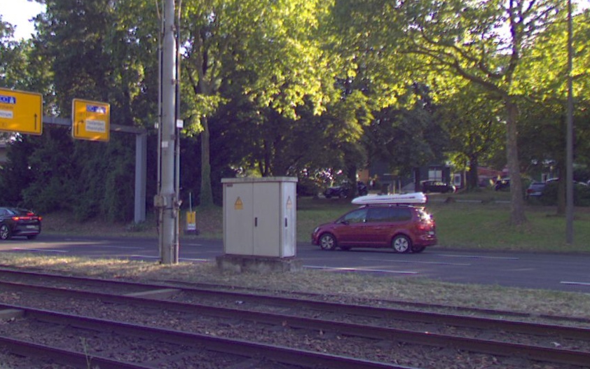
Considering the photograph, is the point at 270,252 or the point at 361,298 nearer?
the point at 361,298

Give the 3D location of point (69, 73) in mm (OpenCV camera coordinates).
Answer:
(-14986, -7259, 45044)

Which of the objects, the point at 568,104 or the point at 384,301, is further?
the point at 568,104

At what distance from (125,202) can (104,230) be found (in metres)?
2.12

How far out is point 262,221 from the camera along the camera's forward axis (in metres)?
13.2

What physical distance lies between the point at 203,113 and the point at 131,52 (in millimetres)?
6207

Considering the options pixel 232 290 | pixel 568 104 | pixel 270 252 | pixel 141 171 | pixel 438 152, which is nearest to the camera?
pixel 232 290

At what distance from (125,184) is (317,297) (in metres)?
32.4

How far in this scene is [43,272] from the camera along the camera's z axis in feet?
48.7

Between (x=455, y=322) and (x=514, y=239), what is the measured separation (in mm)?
20349

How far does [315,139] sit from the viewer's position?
1833 inches

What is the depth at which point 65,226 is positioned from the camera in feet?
143

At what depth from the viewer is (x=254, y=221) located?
13354mm

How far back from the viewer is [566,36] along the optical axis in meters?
32.9

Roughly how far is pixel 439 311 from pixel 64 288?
22.6 ft

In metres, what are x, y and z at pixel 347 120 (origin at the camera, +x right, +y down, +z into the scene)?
(3.19, -3.98, 46.54)

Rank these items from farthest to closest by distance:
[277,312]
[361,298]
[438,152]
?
[438,152] → [361,298] → [277,312]

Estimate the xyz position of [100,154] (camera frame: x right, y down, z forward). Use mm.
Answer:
(-12904, -1947, 45171)

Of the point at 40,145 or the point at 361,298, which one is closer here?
the point at 361,298

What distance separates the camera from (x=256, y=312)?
1035 centimetres

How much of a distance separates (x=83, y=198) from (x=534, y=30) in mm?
27897

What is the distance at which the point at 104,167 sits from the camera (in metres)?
44.2

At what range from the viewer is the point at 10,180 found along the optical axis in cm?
4680
